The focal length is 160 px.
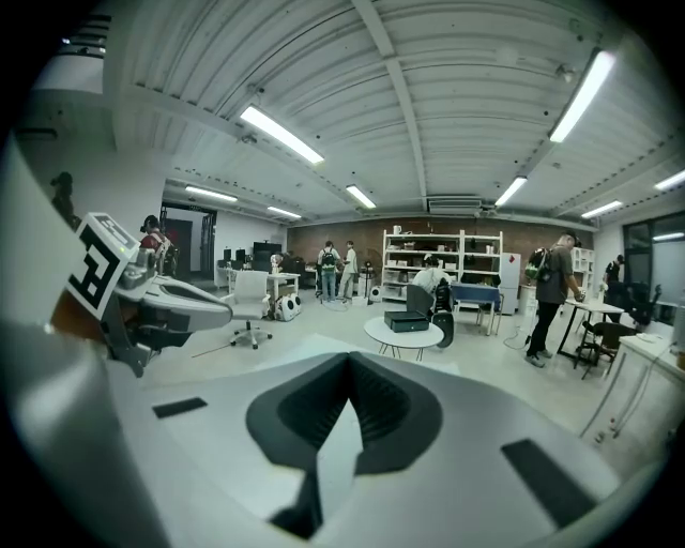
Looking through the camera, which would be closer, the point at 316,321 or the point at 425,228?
the point at 316,321

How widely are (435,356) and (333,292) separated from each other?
9.411 feet

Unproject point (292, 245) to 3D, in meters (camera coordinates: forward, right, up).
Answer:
(6.642, -2.413, 1.125)

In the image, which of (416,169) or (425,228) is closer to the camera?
(416,169)

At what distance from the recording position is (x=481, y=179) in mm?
2398

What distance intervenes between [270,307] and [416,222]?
4.395 metres

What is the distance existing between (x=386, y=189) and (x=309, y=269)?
3.598 m

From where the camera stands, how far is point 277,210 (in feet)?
14.650

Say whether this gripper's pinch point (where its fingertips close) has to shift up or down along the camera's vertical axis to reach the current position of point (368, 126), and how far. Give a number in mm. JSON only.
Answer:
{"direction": "up", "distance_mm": 1954}

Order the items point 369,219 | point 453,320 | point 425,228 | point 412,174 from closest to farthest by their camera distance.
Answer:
point 453,320, point 412,174, point 425,228, point 369,219

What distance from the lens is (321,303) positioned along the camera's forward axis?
3990mm

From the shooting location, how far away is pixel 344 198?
4.026 m

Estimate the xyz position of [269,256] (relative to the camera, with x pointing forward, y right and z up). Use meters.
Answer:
(3.043, -1.609, 0.313)

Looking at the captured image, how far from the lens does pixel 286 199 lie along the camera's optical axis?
14.484ft

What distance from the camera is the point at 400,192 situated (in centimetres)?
367.2

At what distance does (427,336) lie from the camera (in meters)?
0.837

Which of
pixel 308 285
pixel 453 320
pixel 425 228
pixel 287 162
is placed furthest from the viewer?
pixel 308 285

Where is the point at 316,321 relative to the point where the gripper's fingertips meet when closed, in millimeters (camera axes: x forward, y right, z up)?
(2644, -573, -827)

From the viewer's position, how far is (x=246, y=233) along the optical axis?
17.051ft

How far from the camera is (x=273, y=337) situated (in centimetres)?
203.9

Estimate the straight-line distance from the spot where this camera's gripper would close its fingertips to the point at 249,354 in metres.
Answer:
2.037

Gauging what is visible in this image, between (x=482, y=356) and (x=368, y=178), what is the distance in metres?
3.667

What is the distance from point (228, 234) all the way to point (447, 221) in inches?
270.36

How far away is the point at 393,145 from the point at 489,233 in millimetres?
3503

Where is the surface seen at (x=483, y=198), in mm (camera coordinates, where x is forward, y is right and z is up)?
(3058, 3265, 1790)

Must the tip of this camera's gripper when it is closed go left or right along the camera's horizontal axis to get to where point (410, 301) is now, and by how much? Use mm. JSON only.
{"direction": "right", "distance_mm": 846}

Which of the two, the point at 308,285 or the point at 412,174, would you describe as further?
the point at 308,285
